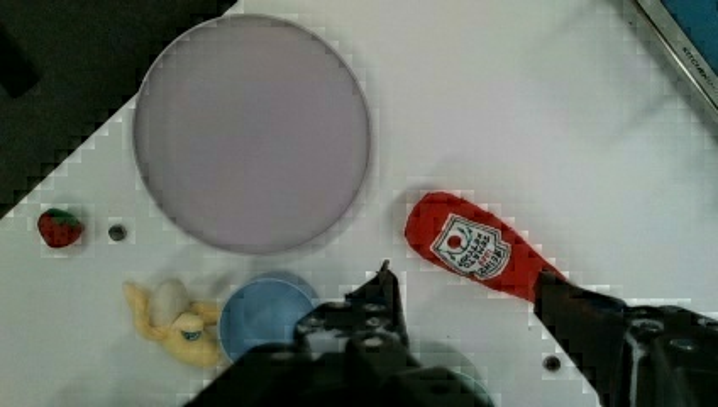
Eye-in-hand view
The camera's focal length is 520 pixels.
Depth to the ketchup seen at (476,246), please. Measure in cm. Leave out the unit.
55.5

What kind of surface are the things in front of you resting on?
They're resting on a plain white surface, like a tabletop.

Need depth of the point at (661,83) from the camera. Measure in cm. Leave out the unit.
59.7

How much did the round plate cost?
Can't tell from the photo.

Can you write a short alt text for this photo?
A robot's dark gripper above a white surface with a round plate, a red ketchup-bottle-shaped item, a blue cup and a yellow plush toy.

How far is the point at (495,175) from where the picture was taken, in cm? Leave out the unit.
58.7

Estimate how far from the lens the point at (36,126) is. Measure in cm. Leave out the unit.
132.7

